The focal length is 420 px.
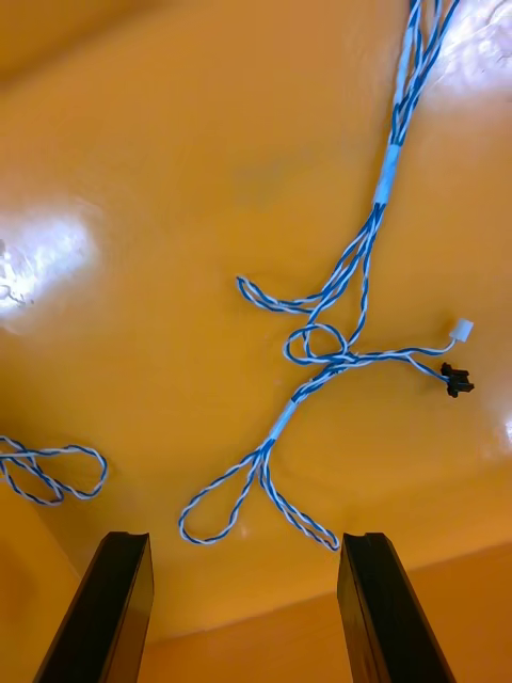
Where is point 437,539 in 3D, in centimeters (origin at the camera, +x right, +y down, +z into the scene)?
(9.4, 9.8, 20.5)

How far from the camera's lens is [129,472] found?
0.644 ft

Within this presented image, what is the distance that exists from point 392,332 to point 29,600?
198mm

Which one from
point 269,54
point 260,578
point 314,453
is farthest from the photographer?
point 260,578

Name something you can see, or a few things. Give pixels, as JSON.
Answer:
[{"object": "blue-and-white cable", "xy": [388, 164]}]

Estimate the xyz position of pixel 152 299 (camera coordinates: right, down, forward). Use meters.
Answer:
(-0.038, -0.017, 0.170)

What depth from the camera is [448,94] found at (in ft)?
0.473

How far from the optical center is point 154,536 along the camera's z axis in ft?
0.684

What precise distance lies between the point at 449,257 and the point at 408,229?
0.020m

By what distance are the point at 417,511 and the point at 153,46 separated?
223 mm

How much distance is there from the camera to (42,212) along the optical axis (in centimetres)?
16.0

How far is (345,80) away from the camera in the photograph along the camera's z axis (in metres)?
0.144

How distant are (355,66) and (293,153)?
1.34 inches

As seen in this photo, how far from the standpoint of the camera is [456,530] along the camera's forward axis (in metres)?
0.203

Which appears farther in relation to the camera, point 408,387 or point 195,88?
point 408,387

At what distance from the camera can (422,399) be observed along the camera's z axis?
0.182 metres

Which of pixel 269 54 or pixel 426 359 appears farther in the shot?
pixel 426 359

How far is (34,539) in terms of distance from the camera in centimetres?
20.1
